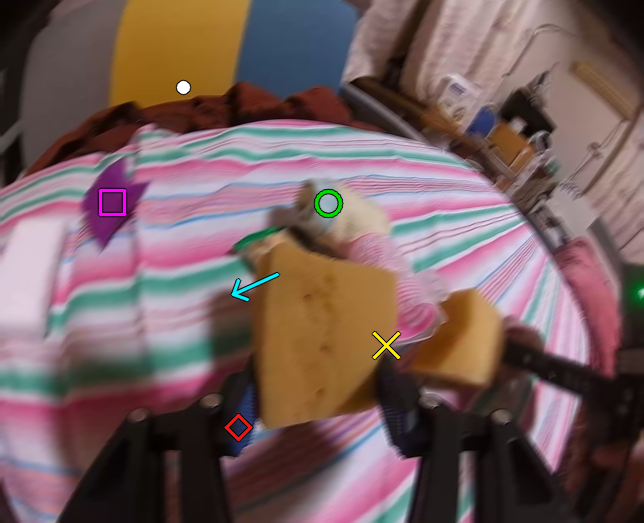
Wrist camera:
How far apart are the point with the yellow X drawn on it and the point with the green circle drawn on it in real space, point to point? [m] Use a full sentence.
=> The point with the yellow X drawn on it and the point with the green circle drawn on it are 0.100 m apart.
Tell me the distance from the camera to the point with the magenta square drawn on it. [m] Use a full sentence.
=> The camera sees the point with the magenta square drawn on it at a depth of 0.126 m.
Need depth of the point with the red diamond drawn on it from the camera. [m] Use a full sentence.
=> Measured from the camera, the point with the red diamond drawn on it is 0.063 m away.
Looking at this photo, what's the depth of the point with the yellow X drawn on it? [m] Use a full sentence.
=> Looking through the camera, the point with the yellow X drawn on it is about 0.105 m away.
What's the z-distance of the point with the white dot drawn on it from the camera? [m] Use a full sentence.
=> From the viewpoint of this photo, the point with the white dot drawn on it is 0.516 m away.
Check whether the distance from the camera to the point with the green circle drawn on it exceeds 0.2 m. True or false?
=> false
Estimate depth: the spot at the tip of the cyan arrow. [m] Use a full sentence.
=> The camera depth at the spot at the tip of the cyan arrow is 0.145 m.
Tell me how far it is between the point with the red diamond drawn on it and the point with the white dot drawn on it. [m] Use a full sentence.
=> The distance separating the point with the red diamond drawn on it and the point with the white dot drawn on it is roughly 0.801 m.
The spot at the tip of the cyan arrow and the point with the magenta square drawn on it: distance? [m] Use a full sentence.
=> A straight line from the spot at the tip of the cyan arrow to the point with the magenta square drawn on it would be 0.110 m long.
